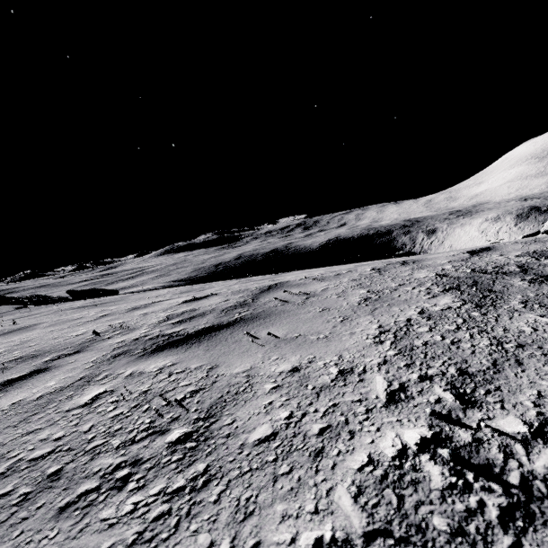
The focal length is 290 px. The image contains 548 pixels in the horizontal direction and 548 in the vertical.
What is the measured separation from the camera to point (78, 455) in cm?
116

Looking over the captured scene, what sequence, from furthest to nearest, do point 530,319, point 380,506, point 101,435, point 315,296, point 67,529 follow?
point 315,296 → point 530,319 → point 101,435 → point 67,529 → point 380,506

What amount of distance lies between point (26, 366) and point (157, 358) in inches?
54.8

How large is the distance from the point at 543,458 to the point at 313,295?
247 centimetres

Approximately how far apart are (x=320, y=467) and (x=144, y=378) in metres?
1.33

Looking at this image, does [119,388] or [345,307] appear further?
[345,307]

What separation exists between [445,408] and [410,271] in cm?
269

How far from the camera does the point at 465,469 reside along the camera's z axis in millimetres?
767

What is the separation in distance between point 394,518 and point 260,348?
1.31 meters

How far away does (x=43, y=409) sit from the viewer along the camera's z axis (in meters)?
1.64

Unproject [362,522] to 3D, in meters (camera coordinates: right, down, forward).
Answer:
(0.22, 0.60, 0.68)

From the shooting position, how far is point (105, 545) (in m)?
0.76

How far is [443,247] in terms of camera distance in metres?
69.9

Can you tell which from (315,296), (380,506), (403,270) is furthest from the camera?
(403,270)

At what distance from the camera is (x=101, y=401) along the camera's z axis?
5.25ft

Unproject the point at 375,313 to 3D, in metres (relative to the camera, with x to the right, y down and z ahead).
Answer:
(0.77, 0.31, 2.17)

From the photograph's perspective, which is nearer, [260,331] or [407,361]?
[407,361]

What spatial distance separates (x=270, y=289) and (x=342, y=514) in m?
3.33

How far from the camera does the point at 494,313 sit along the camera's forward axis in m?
1.76

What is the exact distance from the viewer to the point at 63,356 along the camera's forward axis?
2.65m

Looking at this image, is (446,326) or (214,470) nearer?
(214,470)

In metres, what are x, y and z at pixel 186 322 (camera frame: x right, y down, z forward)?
(-0.92, 0.52, 3.02)

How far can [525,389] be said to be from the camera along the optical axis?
1.03 m
